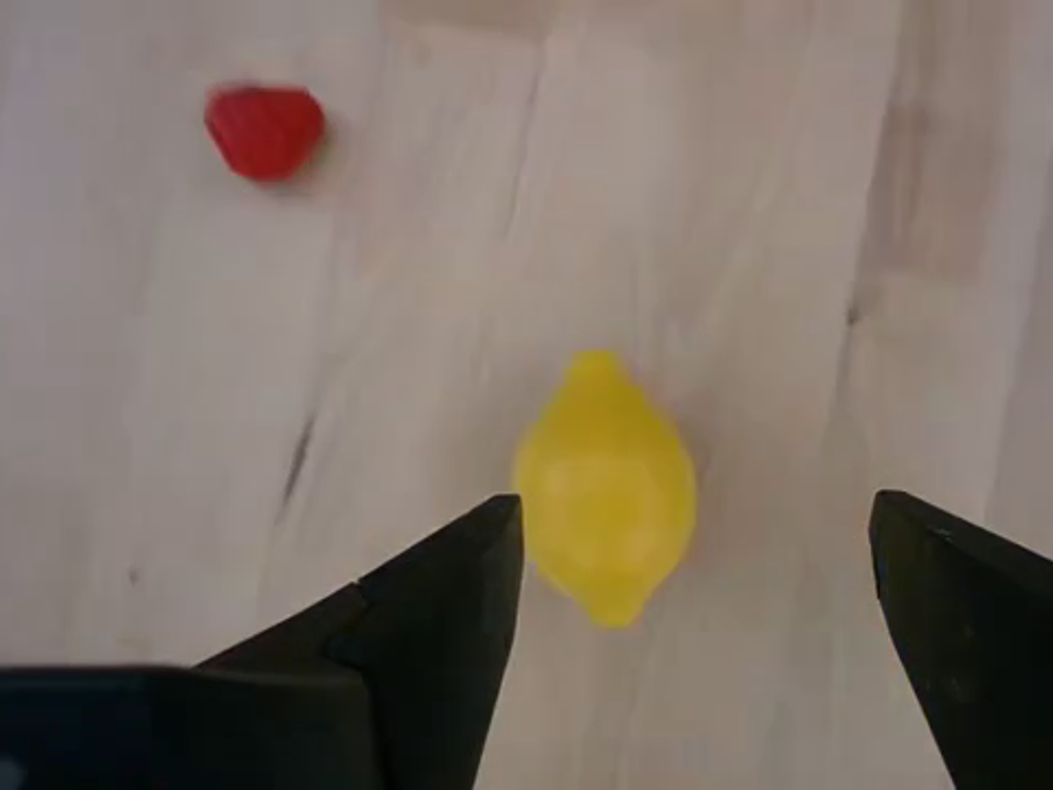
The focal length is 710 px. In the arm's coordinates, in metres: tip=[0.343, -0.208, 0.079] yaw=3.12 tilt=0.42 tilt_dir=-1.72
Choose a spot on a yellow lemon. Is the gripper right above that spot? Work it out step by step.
Yellow lemon: at (606, 492)
Going straight down, the gripper lands at: (652, 506)
Gap right in the image: about -0.009 m
Gap up in the image: about 0.003 m
Image right, in the arm's axes = (cos(yaw), sin(yaw)) = (cos(3.12), sin(3.12)) = (-1.000, 0.022)
Image up, in the arm's axes = (-sin(yaw), cos(yaw)) = (-0.022, -1.000)
Move = gap right * image right + gap up * image up = -0.009 * (-1.000, 0.022) + 0.003 * (-0.022, -1.000) = (0.009, -0.003) m
Goal = tip + move = (0.343, -0.208) + (0.009, -0.003) = (0.352, -0.211) m
Length of the move = sqrt(0.009^2 + (-0.003)^2) = 0.009 m
Lined up (within 0.02 m)? 0.009 < 0.02, so yes
